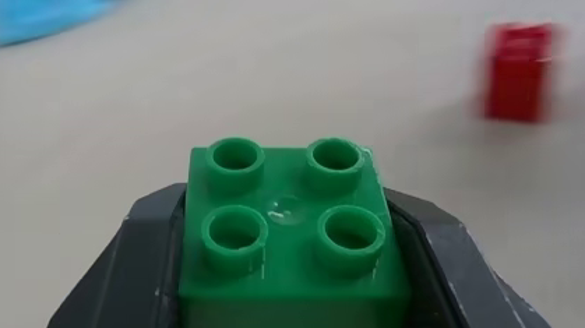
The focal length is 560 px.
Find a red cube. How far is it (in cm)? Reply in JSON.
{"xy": [520, 56], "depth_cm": 26.9}
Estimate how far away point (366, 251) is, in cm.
7.2
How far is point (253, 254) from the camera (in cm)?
7.3
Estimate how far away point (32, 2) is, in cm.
54.3
